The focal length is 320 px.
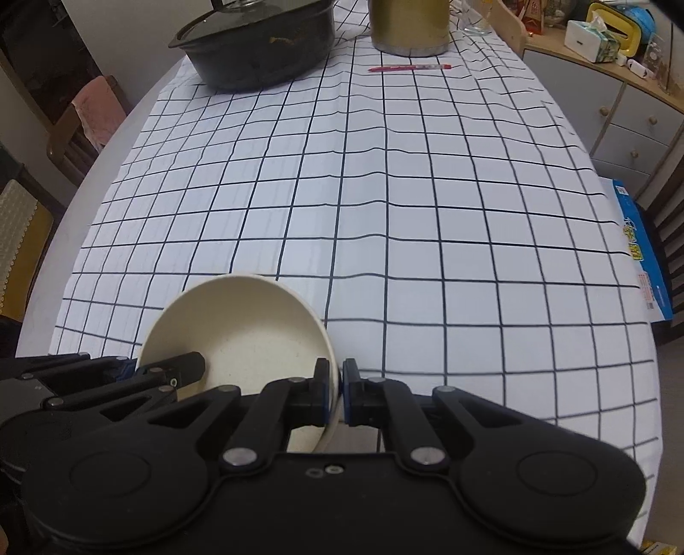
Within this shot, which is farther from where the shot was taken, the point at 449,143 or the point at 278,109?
the point at 278,109

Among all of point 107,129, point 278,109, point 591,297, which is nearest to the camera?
point 591,297

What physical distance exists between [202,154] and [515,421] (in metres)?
0.43

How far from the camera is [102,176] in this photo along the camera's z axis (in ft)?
1.30

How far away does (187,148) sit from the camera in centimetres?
37.5

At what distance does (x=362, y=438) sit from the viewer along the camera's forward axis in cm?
20.1

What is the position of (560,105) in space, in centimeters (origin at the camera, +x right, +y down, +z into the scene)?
(50.4, -41.8, 49.1)

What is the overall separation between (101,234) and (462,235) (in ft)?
1.42

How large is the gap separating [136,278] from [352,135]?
290 millimetres

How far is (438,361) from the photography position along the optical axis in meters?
0.22

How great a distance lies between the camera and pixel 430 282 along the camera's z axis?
9.84 inches

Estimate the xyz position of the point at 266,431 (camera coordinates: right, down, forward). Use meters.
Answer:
(-0.016, 0.032, 0.066)

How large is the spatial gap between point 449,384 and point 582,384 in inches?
4.70

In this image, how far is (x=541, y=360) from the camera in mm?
209

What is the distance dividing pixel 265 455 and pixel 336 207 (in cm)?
26.2

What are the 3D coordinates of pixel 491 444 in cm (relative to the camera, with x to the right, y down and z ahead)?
(3.3, 3.3, 5.6)

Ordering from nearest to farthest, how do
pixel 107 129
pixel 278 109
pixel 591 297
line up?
pixel 591 297 → pixel 278 109 → pixel 107 129

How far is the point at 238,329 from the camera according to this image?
180 millimetres

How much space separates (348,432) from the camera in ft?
0.67

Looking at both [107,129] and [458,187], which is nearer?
[458,187]

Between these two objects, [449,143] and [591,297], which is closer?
[591,297]

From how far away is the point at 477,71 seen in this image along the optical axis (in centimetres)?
37.9

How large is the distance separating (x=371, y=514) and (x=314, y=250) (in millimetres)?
246
